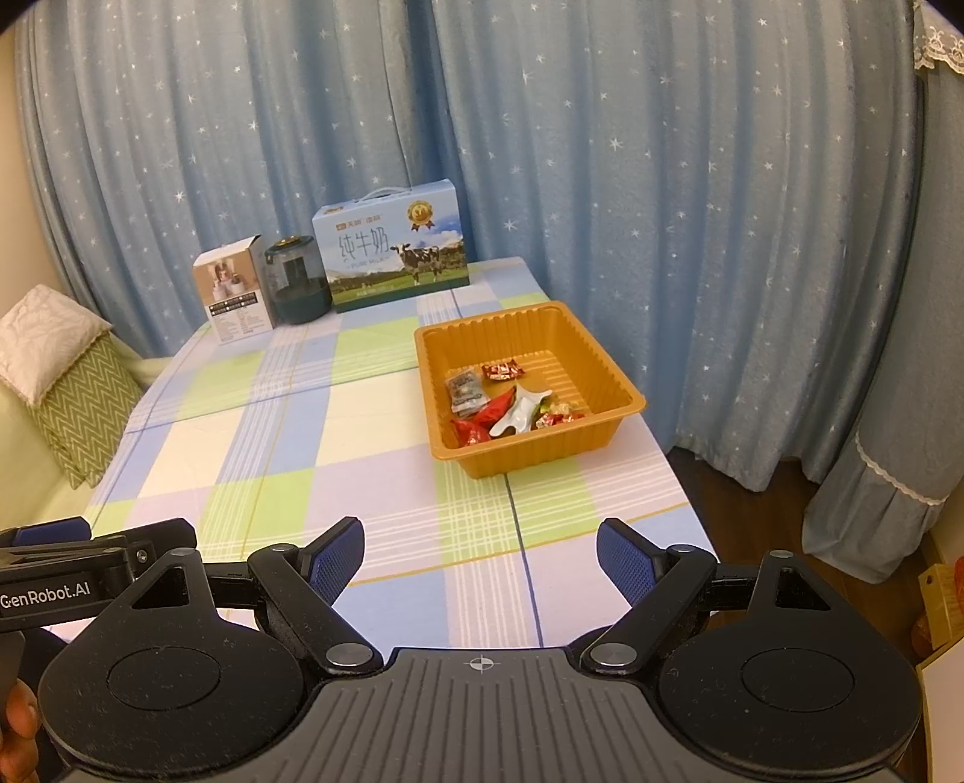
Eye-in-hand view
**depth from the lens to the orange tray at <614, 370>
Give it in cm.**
Around 48.9 cm.

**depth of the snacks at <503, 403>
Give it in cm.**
Around 52.7 cm.

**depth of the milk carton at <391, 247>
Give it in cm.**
Around 81.6 cm.

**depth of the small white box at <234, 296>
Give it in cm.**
Around 80.5 cm.

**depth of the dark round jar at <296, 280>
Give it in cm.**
Around 82.0 cm.

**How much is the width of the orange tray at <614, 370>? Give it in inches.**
Around 8.7 in.

